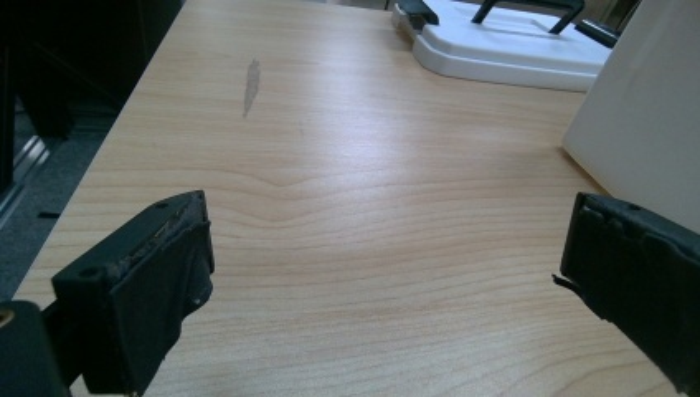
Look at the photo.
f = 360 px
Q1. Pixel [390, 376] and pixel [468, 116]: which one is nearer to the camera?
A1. Pixel [390, 376].

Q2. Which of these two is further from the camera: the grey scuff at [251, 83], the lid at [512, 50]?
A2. The lid.

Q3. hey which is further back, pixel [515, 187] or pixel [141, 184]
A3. Pixel [515, 187].

